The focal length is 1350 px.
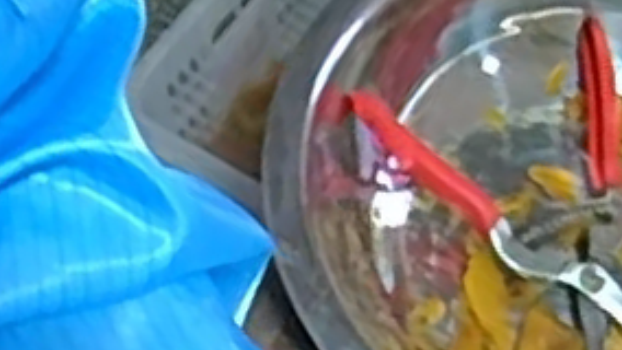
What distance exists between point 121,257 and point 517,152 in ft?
1.107

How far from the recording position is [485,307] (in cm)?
58.7

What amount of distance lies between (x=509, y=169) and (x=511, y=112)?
3.5 cm

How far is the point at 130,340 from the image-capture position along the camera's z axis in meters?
0.338

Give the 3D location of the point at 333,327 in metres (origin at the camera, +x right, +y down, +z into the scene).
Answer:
(0.009, 0.057, 0.509)

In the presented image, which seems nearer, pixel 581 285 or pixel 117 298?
pixel 117 298

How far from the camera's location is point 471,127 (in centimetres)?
64.2

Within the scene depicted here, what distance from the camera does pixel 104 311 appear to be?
1.113ft

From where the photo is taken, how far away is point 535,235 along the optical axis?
58.3 cm

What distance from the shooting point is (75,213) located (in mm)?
336

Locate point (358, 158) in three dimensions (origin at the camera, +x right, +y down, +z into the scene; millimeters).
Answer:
(21, -7, 600)

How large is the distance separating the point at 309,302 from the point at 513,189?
0.495 ft

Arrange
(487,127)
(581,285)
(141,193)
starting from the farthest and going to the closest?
1. (487,127)
2. (581,285)
3. (141,193)

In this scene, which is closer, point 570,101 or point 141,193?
point 141,193

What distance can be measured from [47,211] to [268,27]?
102.4cm

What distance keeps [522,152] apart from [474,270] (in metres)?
0.075

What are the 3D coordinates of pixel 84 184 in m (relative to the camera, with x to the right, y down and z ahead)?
(-0.055, 0.002, 0.336)

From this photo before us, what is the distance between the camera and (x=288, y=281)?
0.514m

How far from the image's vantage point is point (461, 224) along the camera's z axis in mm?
609

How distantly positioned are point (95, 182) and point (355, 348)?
0.193 meters

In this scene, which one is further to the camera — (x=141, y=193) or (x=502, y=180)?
(x=502, y=180)

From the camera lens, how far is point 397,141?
22.99 inches

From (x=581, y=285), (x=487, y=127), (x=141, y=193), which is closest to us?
(x=141, y=193)
